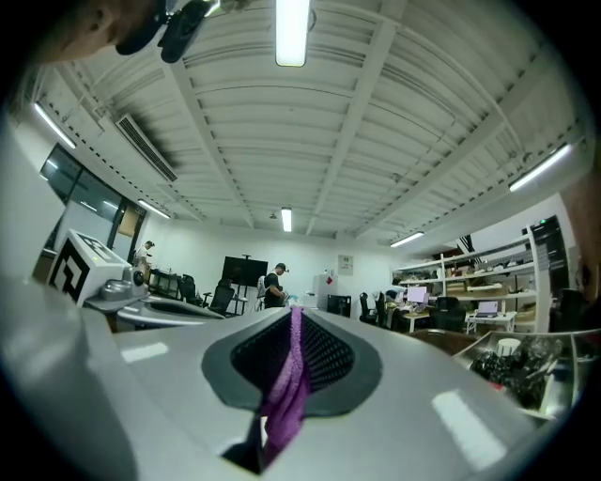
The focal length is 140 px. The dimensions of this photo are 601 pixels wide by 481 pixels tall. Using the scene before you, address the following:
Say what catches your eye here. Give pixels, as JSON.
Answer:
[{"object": "cloth", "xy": [286, 395]}]

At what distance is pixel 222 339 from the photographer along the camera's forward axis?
52 mm
